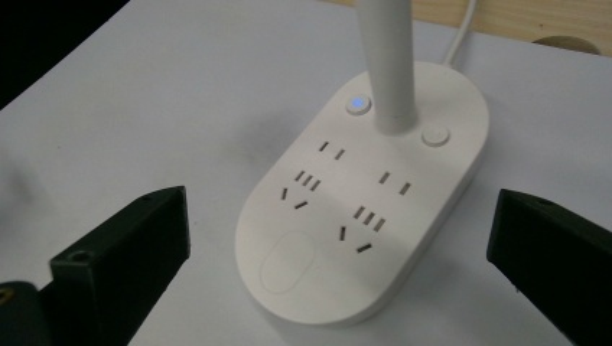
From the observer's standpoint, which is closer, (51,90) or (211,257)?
(211,257)

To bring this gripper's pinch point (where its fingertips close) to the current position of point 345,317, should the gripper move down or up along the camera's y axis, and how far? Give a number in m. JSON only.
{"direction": "down", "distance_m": 0.058}

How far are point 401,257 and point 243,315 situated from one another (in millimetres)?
104

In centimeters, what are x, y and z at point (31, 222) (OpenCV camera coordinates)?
(-26.2, 4.7, 29.8)

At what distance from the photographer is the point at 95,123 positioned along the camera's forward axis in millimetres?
343

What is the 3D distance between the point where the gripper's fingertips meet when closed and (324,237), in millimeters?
58

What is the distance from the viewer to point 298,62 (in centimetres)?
28.3

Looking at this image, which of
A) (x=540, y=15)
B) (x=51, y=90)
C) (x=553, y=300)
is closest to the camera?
(x=553, y=300)

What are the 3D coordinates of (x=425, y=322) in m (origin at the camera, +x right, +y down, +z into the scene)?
(0.061, 0.075, 0.158)

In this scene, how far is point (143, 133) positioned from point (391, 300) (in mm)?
271

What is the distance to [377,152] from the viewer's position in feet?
0.585

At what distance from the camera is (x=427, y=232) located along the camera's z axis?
6.01 inches

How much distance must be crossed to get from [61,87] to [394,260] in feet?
1.558

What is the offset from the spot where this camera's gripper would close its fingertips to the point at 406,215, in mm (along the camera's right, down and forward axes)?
(42, 13, 44)

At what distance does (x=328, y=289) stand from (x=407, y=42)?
0.119 m

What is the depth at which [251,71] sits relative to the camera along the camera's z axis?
299 mm

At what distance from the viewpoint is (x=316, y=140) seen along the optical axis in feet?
0.645

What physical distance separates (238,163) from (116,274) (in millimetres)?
189

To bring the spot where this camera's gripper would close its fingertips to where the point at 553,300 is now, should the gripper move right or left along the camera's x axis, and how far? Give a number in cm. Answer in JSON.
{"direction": "right", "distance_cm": 5.0}

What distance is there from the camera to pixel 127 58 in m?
0.389

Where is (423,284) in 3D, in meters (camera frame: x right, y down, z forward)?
(0.064, 0.059, 0.167)

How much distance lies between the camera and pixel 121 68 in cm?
38.3

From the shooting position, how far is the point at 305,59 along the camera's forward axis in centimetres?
28.1

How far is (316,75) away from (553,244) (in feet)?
0.734

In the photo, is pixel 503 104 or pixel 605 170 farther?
pixel 503 104

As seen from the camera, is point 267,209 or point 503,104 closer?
point 267,209

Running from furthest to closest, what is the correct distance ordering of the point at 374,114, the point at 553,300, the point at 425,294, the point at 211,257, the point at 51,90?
the point at 51,90 → the point at 211,257 → the point at 374,114 → the point at 425,294 → the point at 553,300
